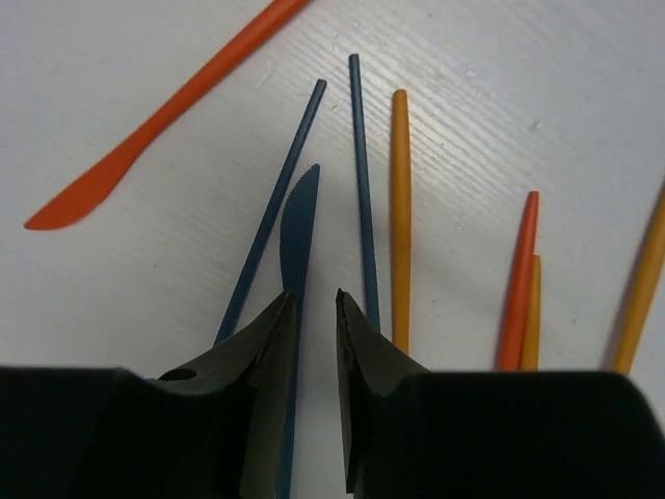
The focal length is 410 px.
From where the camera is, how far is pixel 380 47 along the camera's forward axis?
6.39 inches

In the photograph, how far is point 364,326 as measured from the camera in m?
0.110

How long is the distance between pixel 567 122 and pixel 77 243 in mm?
220

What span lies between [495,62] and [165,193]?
14.8 cm

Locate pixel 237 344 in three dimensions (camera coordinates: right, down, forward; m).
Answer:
(-0.023, 0.021, 0.098)

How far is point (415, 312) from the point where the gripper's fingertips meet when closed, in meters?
0.059

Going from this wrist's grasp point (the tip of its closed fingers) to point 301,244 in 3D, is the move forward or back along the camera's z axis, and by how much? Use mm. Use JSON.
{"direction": "forward", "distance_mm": 32}

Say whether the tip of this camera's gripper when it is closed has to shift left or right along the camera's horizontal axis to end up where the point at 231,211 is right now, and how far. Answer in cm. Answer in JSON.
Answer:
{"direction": "left", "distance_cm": 3.8}

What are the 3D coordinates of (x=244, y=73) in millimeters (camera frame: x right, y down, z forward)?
(-36, -75, 166)

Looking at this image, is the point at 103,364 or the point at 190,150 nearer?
the point at 190,150

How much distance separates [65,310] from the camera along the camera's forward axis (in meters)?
0.192

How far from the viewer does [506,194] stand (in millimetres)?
174

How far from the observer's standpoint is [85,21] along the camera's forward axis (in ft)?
0.536

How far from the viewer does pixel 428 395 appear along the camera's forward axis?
0.039 m

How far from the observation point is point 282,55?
0.164 metres

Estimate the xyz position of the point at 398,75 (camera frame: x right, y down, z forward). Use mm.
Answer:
(27, -73, 164)

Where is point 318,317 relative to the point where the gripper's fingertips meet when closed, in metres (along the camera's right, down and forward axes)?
(0.000, 0.012, 0.040)

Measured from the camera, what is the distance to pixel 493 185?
0.568ft

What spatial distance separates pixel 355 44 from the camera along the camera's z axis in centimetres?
16.2

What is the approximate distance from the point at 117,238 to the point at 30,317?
62mm

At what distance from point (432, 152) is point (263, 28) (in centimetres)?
8.4

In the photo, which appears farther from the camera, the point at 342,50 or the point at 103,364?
the point at 103,364

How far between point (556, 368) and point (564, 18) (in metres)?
0.151

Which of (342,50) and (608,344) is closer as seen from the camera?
(342,50)

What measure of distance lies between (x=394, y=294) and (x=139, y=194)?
0.399ft
